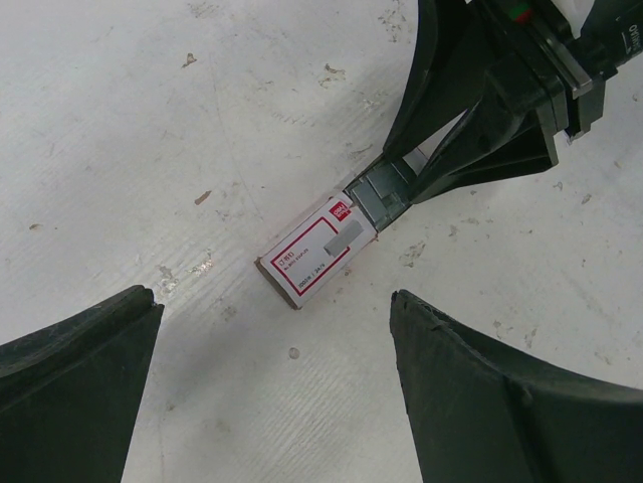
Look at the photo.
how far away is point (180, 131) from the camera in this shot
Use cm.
26.8 centimeters

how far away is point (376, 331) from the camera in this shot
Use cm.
27.8 centimeters

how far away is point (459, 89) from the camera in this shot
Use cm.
23.9 centimeters

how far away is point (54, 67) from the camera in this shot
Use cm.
25.4 centimeters

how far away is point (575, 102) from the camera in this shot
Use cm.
18.9 centimeters

